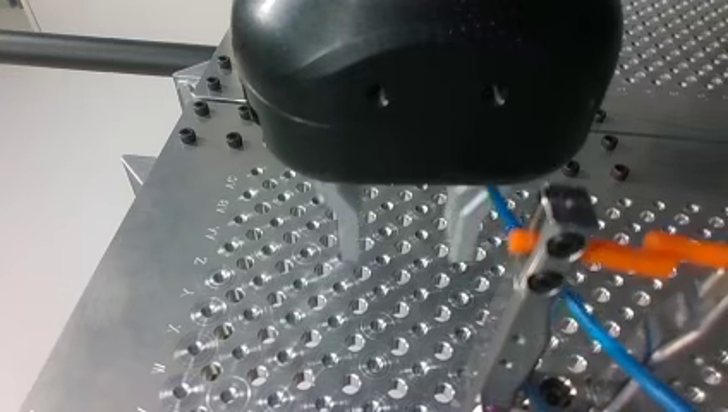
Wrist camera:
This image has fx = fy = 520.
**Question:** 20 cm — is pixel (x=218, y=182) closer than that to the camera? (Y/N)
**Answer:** N.

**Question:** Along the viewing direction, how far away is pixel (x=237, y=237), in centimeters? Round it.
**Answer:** 28 cm from the camera.

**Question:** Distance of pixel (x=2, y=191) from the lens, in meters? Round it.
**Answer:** 1.33 m, roughly.

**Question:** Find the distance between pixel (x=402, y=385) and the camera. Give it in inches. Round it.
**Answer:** Around 9 in.

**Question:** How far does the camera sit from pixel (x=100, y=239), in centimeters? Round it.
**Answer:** It's roughly 124 cm from the lens.

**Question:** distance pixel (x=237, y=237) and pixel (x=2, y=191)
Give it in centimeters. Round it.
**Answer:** My estimate is 136 cm.

